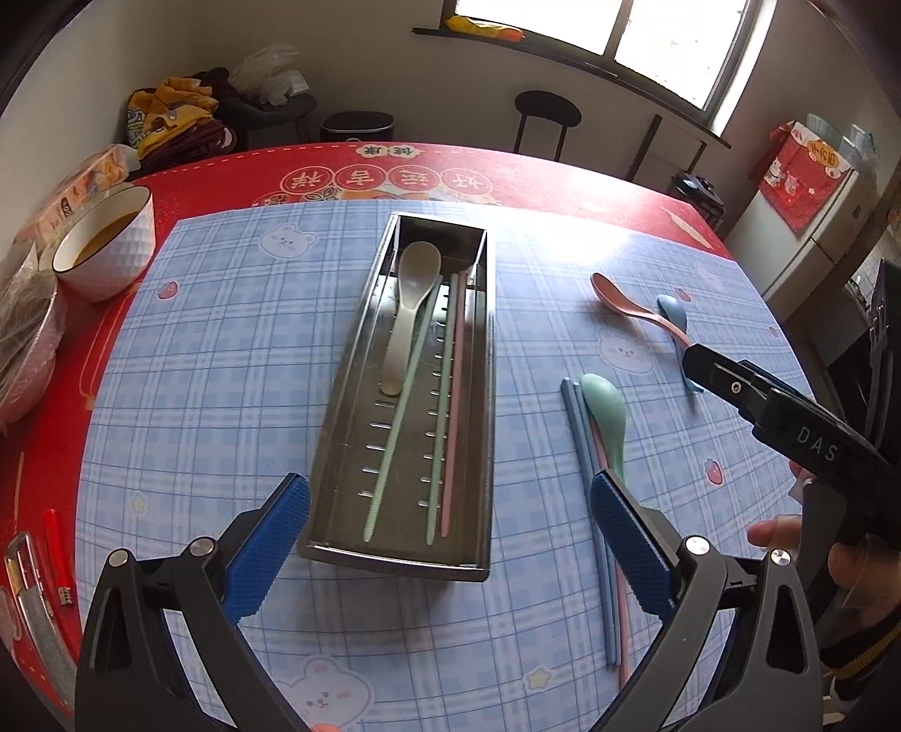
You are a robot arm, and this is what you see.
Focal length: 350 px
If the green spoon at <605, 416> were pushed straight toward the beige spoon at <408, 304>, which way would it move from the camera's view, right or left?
Left

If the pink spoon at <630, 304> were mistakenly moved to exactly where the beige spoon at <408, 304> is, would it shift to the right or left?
Left

